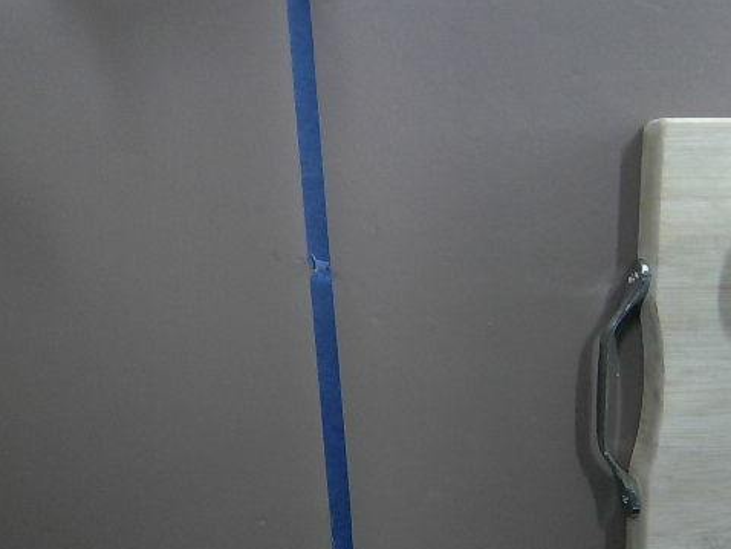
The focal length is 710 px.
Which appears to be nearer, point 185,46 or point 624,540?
point 185,46

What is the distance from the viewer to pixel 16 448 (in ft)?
1.04

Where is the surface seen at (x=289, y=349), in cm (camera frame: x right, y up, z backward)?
(-3.4, -3.4, -32.2)

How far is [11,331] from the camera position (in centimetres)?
31.1

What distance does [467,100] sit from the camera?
31.6 cm

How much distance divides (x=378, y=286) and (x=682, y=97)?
161 millimetres

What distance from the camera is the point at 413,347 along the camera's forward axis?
327 mm

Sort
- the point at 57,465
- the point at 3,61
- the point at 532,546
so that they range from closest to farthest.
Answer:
the point at 3,61 < the point at 57,465 < the point at 532,546

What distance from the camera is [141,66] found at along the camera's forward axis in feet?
0.99

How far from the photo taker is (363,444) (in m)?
0.33

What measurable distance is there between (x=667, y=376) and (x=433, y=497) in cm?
11.9

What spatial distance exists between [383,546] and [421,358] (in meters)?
0.09

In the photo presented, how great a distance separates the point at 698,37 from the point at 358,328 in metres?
0.20

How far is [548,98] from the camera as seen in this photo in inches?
12.56

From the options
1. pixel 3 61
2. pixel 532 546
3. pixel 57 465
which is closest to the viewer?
pixel 3 61

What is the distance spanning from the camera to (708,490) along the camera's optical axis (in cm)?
32.9

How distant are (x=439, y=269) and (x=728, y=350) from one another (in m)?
0.13

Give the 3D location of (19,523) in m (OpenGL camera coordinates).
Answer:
(-0.159, -0.114, -0.321)

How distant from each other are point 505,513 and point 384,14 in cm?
23.5

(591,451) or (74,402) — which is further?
(591,451)

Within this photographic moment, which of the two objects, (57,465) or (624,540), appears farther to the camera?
(624,540)

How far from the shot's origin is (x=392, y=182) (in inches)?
12.50

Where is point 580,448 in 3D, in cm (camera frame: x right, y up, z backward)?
(10.1, -8.2, -33.9)
